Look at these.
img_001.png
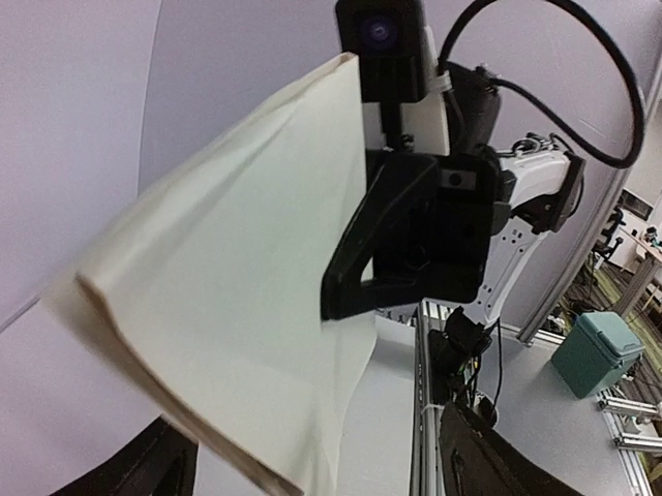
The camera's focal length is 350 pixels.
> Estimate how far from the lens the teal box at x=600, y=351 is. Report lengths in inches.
Its depth is about 23.5in.
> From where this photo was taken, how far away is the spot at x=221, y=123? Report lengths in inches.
Maybe 27.3in.
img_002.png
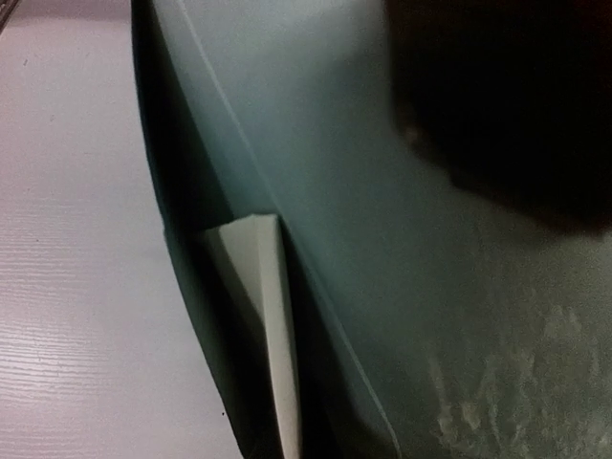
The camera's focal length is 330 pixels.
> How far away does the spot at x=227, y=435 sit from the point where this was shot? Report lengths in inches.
9.8in.
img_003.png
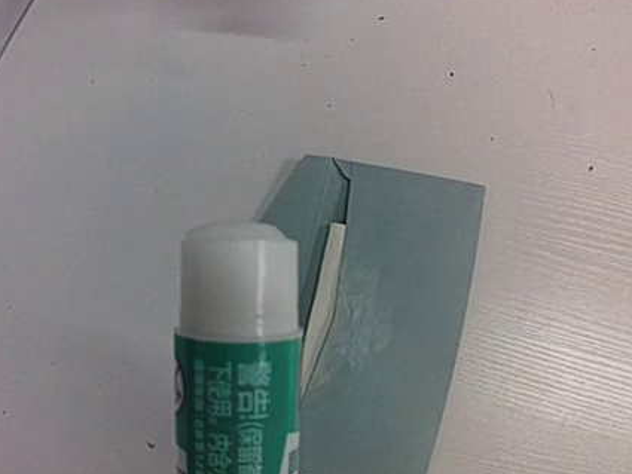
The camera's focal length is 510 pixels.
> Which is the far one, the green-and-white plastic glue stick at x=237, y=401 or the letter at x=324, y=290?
The letter, I'd say.
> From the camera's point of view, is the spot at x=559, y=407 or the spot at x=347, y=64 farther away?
the spot at x=347, y=64
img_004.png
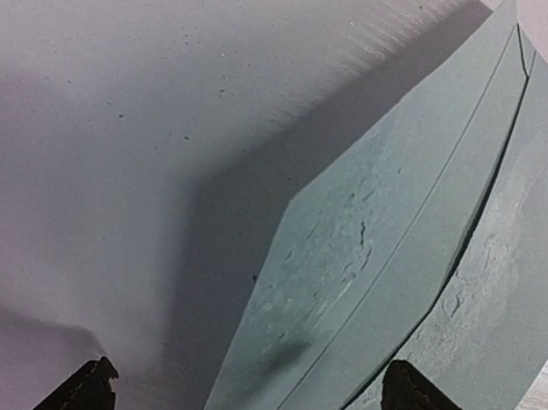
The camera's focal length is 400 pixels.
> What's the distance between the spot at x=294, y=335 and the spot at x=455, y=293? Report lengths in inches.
roughly 2.4in
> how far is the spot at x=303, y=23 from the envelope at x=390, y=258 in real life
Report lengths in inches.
Estimated: 3.1in.
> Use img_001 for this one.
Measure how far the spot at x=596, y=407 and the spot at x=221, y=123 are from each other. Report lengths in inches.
Straight line: 43.3in.
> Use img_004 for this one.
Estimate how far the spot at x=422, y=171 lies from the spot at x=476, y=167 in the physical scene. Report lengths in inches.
Best guess: 0.9in.
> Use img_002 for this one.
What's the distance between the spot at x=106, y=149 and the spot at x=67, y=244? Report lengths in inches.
About 3.8in apart.
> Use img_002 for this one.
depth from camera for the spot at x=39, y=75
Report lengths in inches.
I'd estimate 9.6in.
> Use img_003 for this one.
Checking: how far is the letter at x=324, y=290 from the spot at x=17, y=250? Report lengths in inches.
The distance is about 10.7in.
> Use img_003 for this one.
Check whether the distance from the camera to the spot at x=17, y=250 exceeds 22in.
no
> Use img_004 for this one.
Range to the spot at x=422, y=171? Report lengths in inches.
The camera is 4.8in from the spot at x=422, y=171.
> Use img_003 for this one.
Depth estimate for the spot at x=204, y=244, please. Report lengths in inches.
2.7in from the camera.
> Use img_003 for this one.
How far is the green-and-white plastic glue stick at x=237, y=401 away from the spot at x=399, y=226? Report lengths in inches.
Somewhere around 11.1in.
